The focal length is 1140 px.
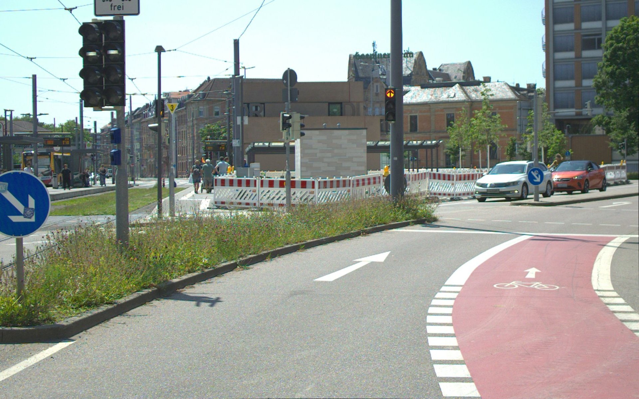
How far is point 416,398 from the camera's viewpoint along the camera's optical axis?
25.0ft

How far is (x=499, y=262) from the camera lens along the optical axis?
58.4 ft

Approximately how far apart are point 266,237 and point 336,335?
26.0 feet

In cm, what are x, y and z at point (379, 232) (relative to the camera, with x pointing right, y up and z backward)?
(130, -76, -2378)

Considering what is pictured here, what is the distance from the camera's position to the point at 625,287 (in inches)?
576

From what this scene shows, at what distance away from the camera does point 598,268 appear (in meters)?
17.1

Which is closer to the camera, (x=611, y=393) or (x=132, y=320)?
(x=611, y=393)

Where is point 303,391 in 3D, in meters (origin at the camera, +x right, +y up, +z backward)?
(-0.10, -1.33, -7.78)

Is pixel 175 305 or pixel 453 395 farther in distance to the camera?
pixel 175 305

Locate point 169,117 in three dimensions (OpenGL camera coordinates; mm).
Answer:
(-3951, 2088, -30569)

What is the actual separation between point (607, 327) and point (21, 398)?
5.87 meters

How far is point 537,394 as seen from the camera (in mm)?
7688

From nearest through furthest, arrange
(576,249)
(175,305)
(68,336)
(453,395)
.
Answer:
(453,395) → (68,336) → (175,305) → (576,249)

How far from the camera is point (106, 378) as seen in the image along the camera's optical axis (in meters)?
8.21

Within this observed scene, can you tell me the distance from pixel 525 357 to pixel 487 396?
178cm

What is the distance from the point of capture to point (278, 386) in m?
7.98

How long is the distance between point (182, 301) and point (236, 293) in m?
1.04

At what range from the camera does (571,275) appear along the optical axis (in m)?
16.0

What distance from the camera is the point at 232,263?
15889 millimetres

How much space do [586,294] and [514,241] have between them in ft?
28.3

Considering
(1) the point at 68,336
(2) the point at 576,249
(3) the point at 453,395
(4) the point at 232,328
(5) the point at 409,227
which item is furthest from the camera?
(5) the point at 409,227

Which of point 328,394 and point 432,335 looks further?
point 432,335

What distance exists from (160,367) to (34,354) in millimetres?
1194
